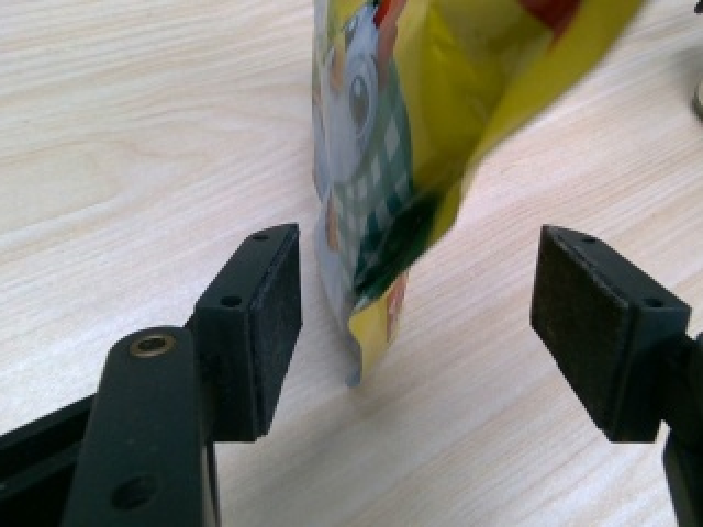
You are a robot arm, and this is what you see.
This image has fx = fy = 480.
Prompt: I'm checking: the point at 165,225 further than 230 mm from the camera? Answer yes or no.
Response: no

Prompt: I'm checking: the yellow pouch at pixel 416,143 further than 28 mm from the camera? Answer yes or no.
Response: yes

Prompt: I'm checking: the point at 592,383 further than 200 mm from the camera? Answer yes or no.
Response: no

